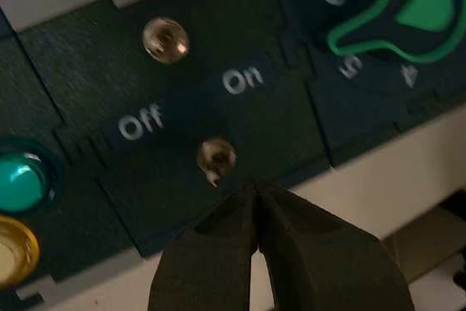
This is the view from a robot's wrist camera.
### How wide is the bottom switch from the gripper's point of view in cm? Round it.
2 centimetres

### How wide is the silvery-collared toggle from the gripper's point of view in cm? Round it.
2 centimetres

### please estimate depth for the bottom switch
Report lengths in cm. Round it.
16 centimetres

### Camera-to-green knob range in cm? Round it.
15 centimetres

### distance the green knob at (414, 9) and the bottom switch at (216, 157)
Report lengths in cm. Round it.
10 centimetres

